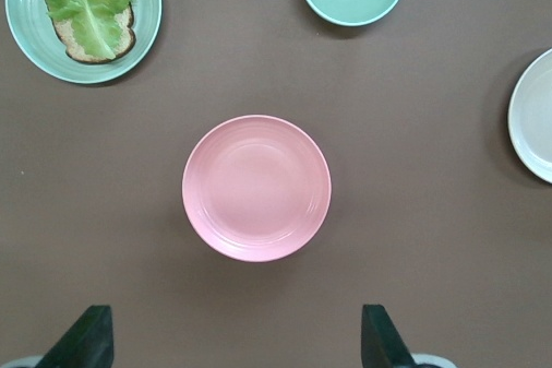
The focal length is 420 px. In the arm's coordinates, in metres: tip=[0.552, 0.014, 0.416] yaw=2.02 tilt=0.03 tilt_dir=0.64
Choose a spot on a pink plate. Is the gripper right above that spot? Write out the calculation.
Pink plate: at (255, 185)
Spot straight below the gripper: (256, 162)
Error right in the image ≈ -0.001 m
Error up in the image ≈ -0.030 m
Image right, in the arm's axes = (cos(yaw), sin(yaw)) = (cos(2.02), sin(2.02)) = (-0.434, 0.901)
Image up, in the arm's axes = (-sin(yaw), cos(yaw)) = (-0.901, -0.434)
Move = error right · image right + error up · image up = -0.001 · (-0.434, 0.901) + (-0.030) · (-0.901, -0.434) = (0.027, 0.012) m
Target = tip + move = (0.552, 0.014) + (0.027, 0.012) = (0.579, 0.026) m
Length of the move = √(0.027² + 0.012²) = 0.030 m
Lined up (within 0.02 m)? 0.030 ≥ 0.02, so no
